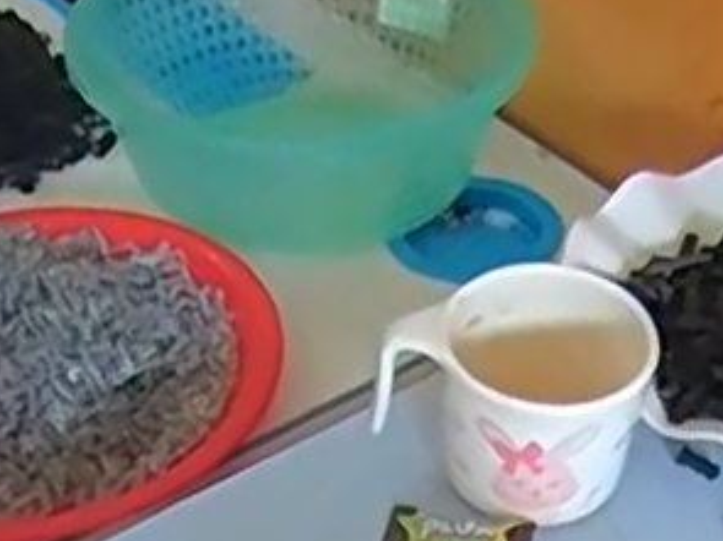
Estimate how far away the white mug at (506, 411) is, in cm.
53.4
